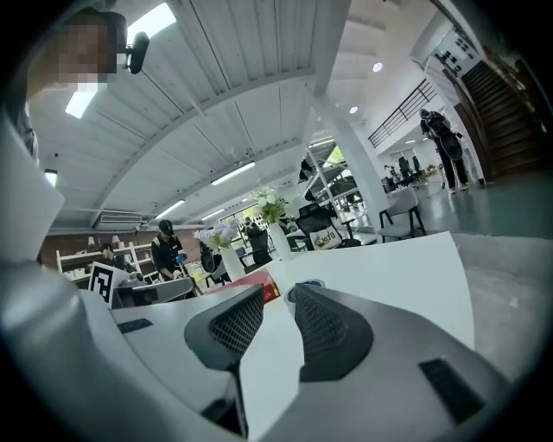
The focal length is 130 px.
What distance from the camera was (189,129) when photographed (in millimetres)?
1606

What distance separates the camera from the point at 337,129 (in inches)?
60.55

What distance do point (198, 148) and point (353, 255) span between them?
2.885m

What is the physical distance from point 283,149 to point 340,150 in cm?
183.8

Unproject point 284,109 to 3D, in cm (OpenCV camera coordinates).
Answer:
(13.5, -206.0, 200.0)

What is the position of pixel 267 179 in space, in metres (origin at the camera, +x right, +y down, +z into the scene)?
(-0.360, -1.477, 4.589)

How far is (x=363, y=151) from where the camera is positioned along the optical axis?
4.916 ft

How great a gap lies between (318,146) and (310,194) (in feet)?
3.294

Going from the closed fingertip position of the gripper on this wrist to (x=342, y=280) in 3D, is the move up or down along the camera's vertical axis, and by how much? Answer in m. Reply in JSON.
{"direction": "down", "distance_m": 0.101}

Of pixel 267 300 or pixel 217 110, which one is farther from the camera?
pixel 217 110

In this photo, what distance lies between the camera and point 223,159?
9.173 ft

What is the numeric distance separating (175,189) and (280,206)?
3.648 m

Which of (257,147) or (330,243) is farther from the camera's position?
(257,147)

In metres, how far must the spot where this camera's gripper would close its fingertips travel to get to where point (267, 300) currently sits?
0.284

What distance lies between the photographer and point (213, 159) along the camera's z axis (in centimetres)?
263.3

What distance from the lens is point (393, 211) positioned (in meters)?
1.270

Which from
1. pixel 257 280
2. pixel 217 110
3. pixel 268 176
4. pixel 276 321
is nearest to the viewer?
pixel 276 321

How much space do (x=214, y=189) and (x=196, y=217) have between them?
1407 mm

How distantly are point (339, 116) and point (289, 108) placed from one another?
1.005 metres

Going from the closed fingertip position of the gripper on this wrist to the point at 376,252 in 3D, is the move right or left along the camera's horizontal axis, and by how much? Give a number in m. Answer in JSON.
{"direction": "right", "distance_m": 0.312}

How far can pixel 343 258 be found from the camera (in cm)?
41.9

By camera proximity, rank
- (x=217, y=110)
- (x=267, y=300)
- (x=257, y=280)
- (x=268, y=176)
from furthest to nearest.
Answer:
1. (x=268, y=176)
2. (x=217, y=110)
3. (x=257, y=280)
4. (x=267, y=300)

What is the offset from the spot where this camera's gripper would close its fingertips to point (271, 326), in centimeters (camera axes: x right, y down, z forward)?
(-0.4, 16.3, 11.5)

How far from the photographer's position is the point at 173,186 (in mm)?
2791

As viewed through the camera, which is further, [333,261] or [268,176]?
[268,176]

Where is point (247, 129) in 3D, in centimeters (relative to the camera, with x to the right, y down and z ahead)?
(-58.1, -175.7, 222.2)

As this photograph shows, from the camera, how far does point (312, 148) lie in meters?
1.819
